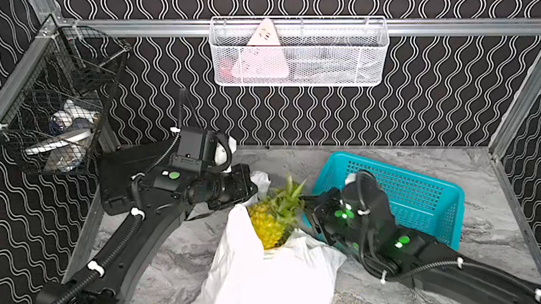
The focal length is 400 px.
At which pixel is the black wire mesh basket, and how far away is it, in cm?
(53, 119), 85.8 cm
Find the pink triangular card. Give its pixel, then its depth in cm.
(262, 55), 91.2 cm
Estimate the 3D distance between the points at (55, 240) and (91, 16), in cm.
54.1
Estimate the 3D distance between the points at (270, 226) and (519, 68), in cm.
79.8
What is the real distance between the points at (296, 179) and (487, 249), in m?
0.533
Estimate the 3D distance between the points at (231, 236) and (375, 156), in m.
0.617
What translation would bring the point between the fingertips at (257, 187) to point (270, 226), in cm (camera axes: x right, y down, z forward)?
2.8, 7.8, -3.8
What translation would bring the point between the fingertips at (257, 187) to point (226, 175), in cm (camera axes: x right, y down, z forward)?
-4.9, -2.1, -10.9
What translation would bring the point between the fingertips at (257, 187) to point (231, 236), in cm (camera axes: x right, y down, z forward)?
-4.4, 9.3, -8.1
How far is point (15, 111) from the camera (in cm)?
76.3
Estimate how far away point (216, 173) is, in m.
0.723
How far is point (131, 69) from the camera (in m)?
1.072
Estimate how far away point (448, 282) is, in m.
0.539
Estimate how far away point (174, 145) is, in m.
0.657
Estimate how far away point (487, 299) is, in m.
0.502
